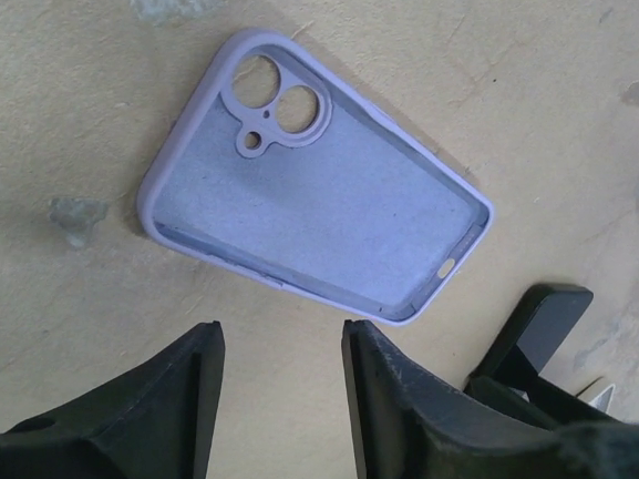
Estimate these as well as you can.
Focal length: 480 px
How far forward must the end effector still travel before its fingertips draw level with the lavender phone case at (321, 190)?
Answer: Approximately 5.9 centimetres
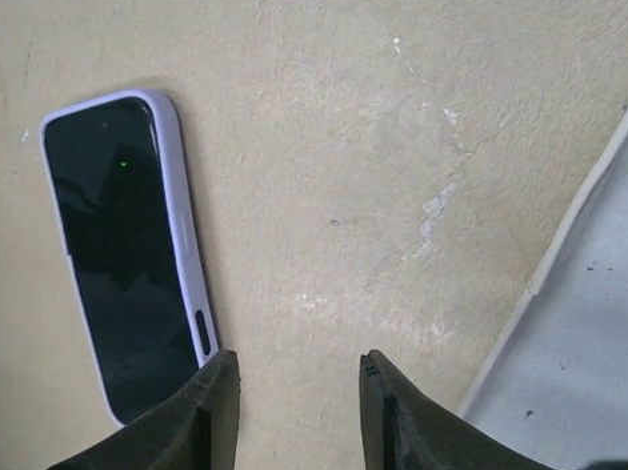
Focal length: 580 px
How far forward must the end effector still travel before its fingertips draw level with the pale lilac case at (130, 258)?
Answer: Approximately 8.4 centimetres
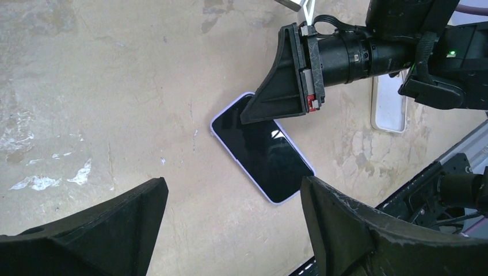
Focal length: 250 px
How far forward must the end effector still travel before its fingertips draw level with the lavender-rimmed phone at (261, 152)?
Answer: Approximately 13.6 centimetres
